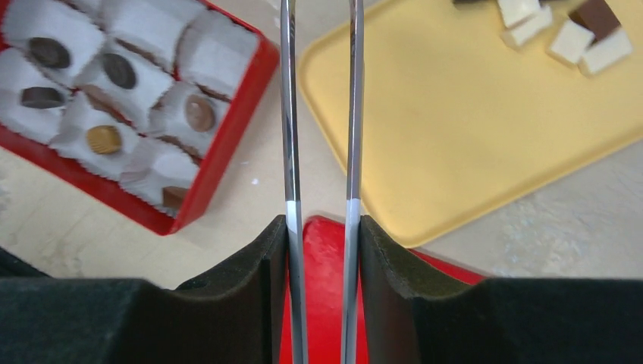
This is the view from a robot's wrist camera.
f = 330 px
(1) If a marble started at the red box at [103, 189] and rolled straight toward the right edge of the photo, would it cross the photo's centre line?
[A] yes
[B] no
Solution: A
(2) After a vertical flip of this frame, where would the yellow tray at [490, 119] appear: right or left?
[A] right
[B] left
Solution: A
